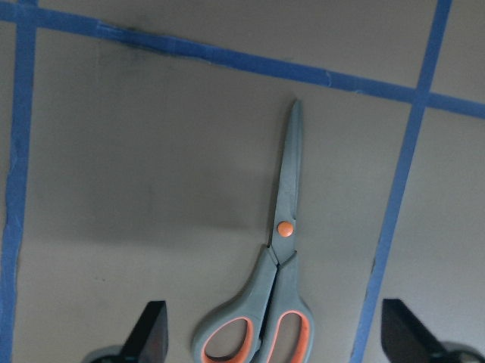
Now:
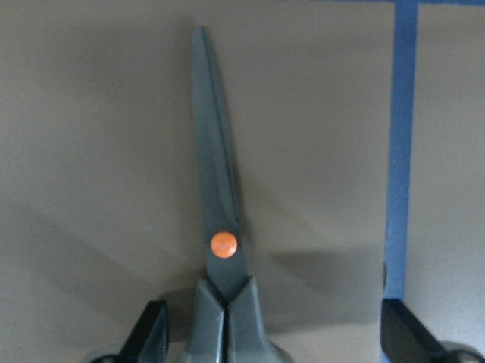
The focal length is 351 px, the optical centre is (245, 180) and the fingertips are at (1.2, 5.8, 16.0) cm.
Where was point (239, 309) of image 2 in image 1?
[285, 269]
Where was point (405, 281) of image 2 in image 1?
[385, 272]
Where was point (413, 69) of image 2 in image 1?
[415, 143]
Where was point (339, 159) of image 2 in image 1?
[361, 188]
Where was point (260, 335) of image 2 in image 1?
[295, 287]
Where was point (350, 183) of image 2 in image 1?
[365, 203]
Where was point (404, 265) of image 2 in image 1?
[386, 260]
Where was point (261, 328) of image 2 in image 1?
[296, 283]
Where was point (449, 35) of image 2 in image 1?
[440, 129]
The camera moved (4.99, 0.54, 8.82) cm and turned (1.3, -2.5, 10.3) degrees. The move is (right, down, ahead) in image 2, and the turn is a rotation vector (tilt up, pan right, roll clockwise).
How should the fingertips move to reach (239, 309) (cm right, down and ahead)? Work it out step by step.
Match in image 1: (285, 269)
Lens distortion: small
Corrected for the turn = (285, 269) rotated by (-1.3, 2.5, -10.3) degrees = (317, 268)
Parallax in x = 317 - 239 = 78 px
Pixels from centre = 317 - 245 = 72 px
Depth = (focal length * move right - pixels from centre * move ahead) / parallax = (351 * 4.99 - 72 * 8.82) / 78 = (1751.49 - 635.04) / 78 = 1116.45 / 78 = 14.3 cm
Right of the camera = (x - centre x) * depth / focal length = (239 - 245) * 14.3 / 351 = -0.2 cm
Down from the camera = (y - centre y) * depth / focal length = (309 - 180) * 14.3 / 351 = 5.3 cm
Offset = (right, down, depth) - fingertips = (-0.2, 5.3, 14.3) - (1.2, 5.8, 16.0) = (-1.4, -0.5, -1.7) cm
Is that point where the fingertips would close? yes
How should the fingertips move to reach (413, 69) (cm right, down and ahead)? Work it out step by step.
Match in image 1: (415, 143)
Lens distortion: small
Corrected for the turn = (415, 143) rotated by (-1.3, 2.5, -10.3) degrees = (425, 119)
Parallax in y = 119 - 69 = 50 px
Pixels from centre = 119 - 180 = -61 px
Depth = (focal length * move down - pixels from centre * move ahead) / parallax = (351 * 0.54 - (-61) * 8.82) / 50 = (189.54 - (-538.02)) / 50 = 727.56 / 50 = 14.6 cm
Right of the camera = (x - centre x) * depth / focal length = (413 - 245) * 14.6 / 351 = 7.0 cm
Down from the camera = (y - centre y) * depth / focal length = (69 - 180) * 14.6 / 351 = -4.6 cm
Offset = (right, down, depth) - fingertips = (7.0, -4.6, 14.6) - (1.2, 5.8, 16.0) = (5.8, -10.4, -1.4) cm
Is that point where the fingertips would close? no
